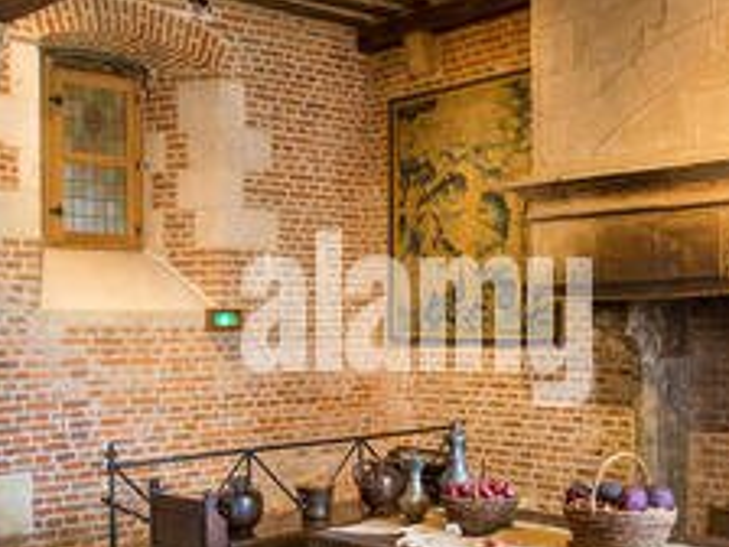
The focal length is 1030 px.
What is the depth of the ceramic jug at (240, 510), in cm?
495.3
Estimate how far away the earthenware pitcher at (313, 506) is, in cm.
523.0
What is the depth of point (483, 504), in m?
4.016
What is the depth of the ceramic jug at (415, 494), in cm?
444.9
